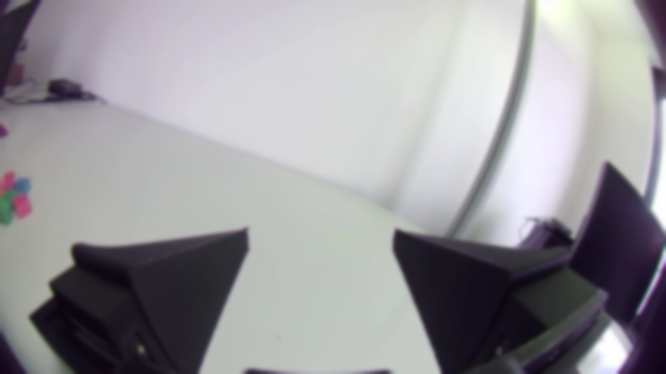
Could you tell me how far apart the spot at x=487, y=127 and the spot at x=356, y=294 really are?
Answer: The spot at x=356, y=294 lies at a distance from the spot at x=487, y=127 of about 85.0 cm.
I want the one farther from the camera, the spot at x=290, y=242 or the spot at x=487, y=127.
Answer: Of the spot at x=290, y=242 and the spot at x=487, y=127, the more remote from the camera is the spot at x=487, y=127.
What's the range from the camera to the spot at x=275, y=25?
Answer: The range from the camera to the spot at x=275, y=25 is 64.4 cm.
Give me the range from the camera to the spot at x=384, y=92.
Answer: In this image, the depth of the spot at x=384, y=92 is roughly 73.7 cm.
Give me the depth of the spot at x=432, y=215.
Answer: In camera coordinates, the spot at x=432, y=215 has a depth of 88.5 cm.
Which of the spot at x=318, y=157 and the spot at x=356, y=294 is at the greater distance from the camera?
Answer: Given the spot at x=318, y=157 and the spot at x=356, y=294, the farther one from the lens is the spot at x=318, y=157.
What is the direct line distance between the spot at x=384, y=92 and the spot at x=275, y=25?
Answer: The estimated distance from the spot at x=275, y=25 to the spot at x=384, y=92 is 42.5 cm.
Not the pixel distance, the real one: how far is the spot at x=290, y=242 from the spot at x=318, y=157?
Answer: The distance from the spot at x=290, y=242 to the spot at x=318, y=157 is 42.5 cm.
